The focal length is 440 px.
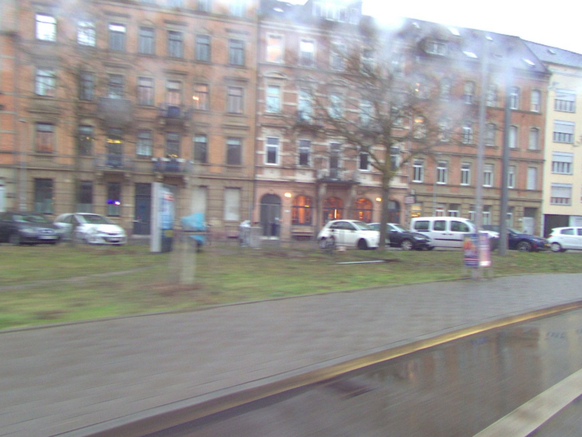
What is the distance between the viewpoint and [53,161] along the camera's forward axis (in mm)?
27275

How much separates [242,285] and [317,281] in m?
2.04

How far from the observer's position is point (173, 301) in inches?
284

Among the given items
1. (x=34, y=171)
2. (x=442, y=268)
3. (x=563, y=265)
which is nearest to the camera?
(x=442, y=268)

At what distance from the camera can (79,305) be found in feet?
21.4

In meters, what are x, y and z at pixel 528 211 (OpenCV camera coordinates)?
(20.61, -0.57, 41.03)

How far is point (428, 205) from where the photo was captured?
123 feet

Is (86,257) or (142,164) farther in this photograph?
(142,164)

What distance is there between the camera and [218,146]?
3124 centimetres

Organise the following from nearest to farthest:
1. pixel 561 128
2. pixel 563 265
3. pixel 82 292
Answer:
pixel 82 292
pixel 563 265
pixel 561 128

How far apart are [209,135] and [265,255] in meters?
7.39

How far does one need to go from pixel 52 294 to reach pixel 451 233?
20.6 metres

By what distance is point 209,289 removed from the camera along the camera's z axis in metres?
8.14

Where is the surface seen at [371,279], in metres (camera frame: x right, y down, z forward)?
(1.93, 1.42, 10.88)

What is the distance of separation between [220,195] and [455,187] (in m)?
20.1

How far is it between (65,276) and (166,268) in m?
2.68

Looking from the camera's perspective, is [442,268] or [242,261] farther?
[442,268]

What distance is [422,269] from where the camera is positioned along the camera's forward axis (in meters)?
14.2

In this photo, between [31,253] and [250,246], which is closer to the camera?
[31,253]

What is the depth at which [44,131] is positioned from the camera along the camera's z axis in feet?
89.4

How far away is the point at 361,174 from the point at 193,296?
28887 millimetres

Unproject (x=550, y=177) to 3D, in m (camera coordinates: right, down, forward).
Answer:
(22.88, -3.48, 41.94)

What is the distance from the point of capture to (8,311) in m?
5.81
